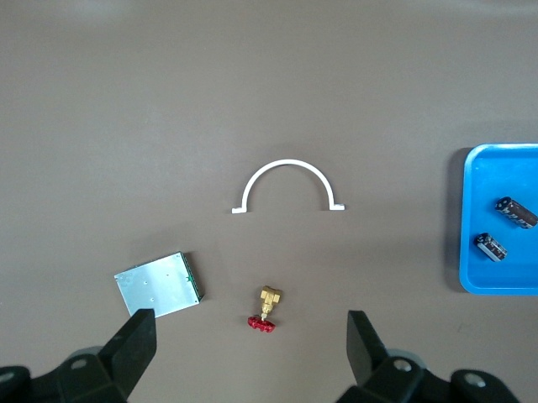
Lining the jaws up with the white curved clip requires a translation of 4.9 cm to the left and 1.7 cm up.
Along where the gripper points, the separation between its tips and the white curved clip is 41.4 cm.
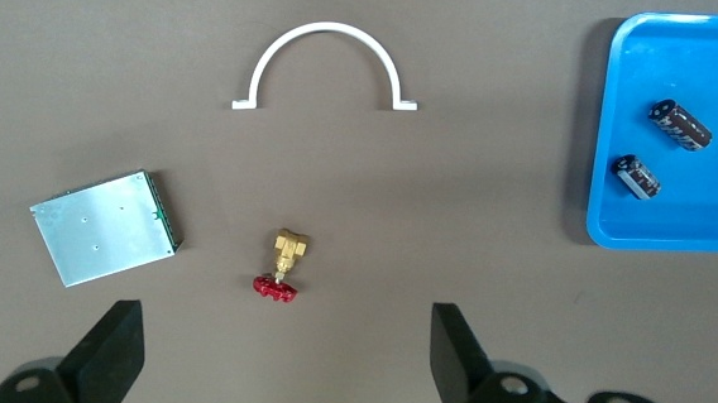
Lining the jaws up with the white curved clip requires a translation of 1.9 cm to the right and 15.4 cm up.
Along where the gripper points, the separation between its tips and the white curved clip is 35.9 cm.
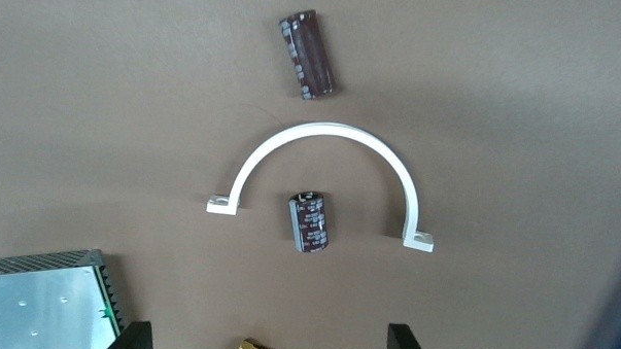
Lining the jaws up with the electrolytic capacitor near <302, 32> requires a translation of 1.6 cm to the right and 16.9 cm up.
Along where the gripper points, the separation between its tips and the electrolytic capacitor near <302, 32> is 14.3 cm.
